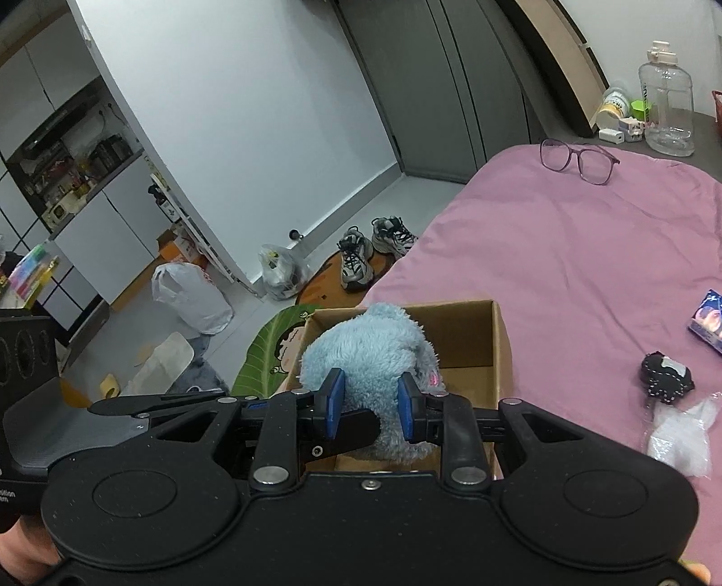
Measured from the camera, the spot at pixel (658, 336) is 22.8 centimeters away.
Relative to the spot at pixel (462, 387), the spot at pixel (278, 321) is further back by 90.1 centimeters.
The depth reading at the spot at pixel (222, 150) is 103.2 centimeters.
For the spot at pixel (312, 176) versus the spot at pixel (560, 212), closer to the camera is the spot at pixel (560, 212).
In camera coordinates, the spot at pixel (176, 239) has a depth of 151.3 centimeters.
